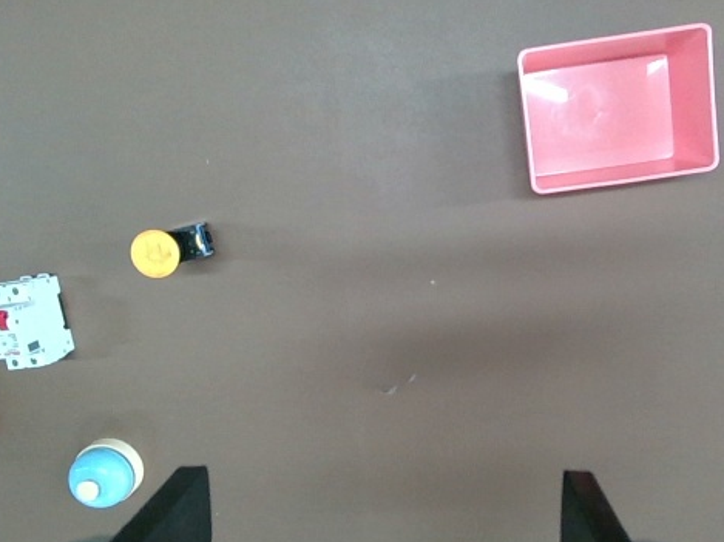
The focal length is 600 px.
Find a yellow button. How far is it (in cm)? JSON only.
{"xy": [155, 250], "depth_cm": 46.4}
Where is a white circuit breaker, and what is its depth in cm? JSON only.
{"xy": [20, 331], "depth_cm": 50.6}
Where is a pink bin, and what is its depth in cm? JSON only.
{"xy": [618, 107], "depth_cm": 51.3}
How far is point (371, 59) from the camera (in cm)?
51.3
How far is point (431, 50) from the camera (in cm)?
51.0
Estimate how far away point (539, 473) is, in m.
0.578
